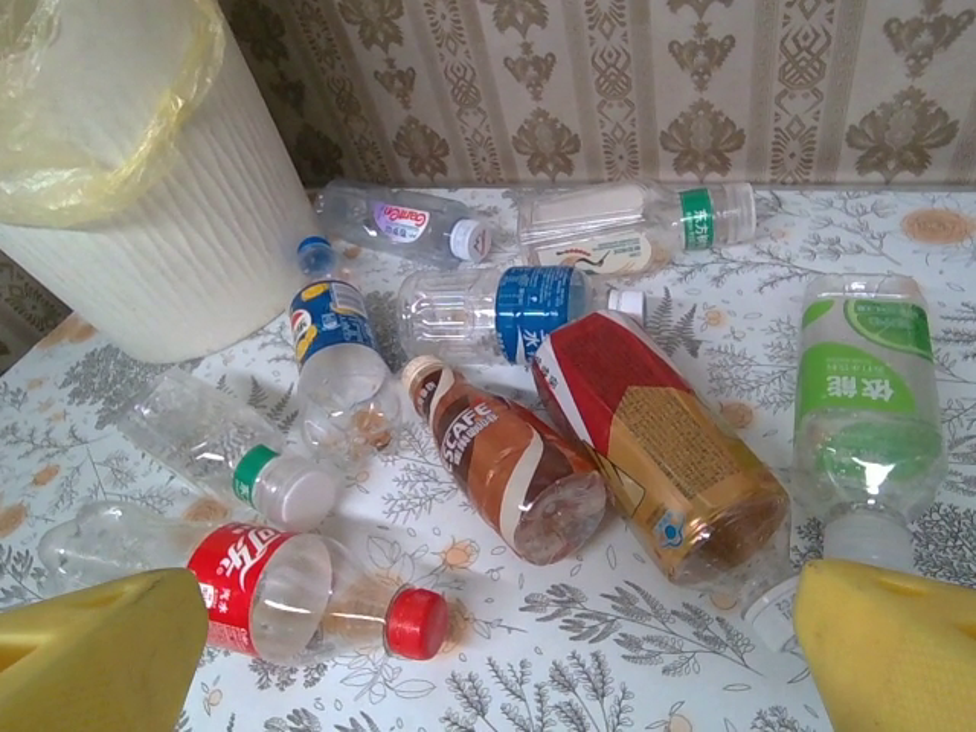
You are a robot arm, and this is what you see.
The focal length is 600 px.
If the gripper's lateral error is its position minus the thin liner's, with leftward positive in the camera view, is that error negative or positive?
Negative

If the thin liner were turned to face the red-and-gold bottle seen at x=656, y=443, would it be facing to the right or left in the photo?
Right

As the camera sees it, on which side, left or right, is the red-labelled bottle seen at x=290, y=587 free to be touched without a sideways swipe also catching the red-and-gold bottle seen at x=656, y=443?
Left

Which of the thin liner or the red-and-gold bottle seen at x=656, y=443 survives longer if the picture is cropped downward from its top?
The red-and-gold bottle

Going from the top of the image toward the bottom, which do you get to later: the thin liner or the brown bottle seen at x=504, y=458?
The brown bottle

On which side should I place a label so it sits over the red-labelled bottle seen at x=290, y=587, left or right?
Left

